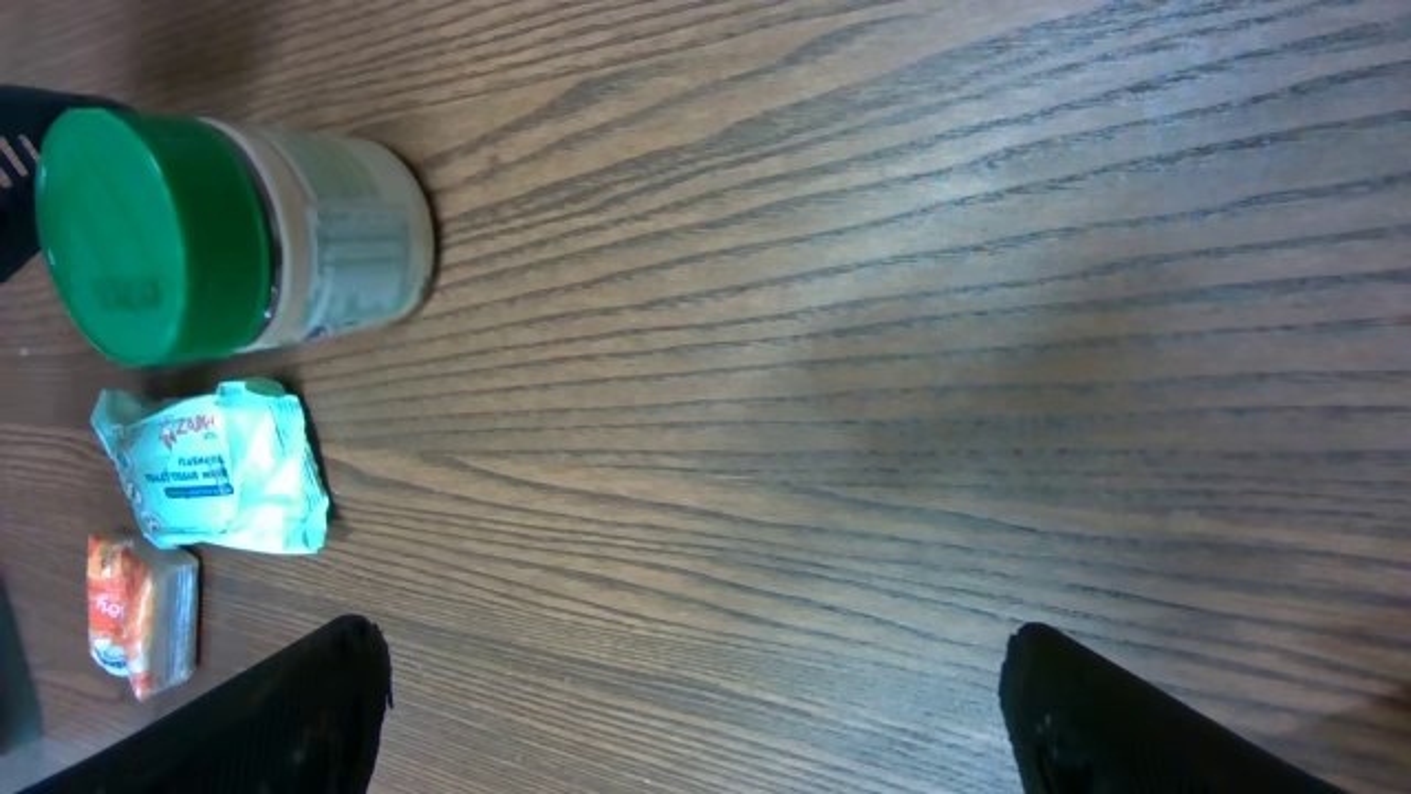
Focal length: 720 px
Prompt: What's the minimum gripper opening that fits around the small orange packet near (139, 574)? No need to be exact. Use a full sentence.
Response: The true width of the small orange packet near (139, 574) is 5 centimetres.

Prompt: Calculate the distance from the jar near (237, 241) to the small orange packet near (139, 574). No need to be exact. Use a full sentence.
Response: The distance of the jar near (237, 241) from the small orange packet near (139, 574) is about 24 centimetres.

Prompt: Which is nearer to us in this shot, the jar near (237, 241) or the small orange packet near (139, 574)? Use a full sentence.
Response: In this photo, of the jar near (237, 241) and the small orange packet near (139, 574), the one closer to the camera is the jar.

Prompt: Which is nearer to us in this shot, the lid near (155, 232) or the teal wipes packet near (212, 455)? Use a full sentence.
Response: The lid near (155, 232) and the teal wipes packet near (212, 455) differ in depth, and the closer of them is the lid.

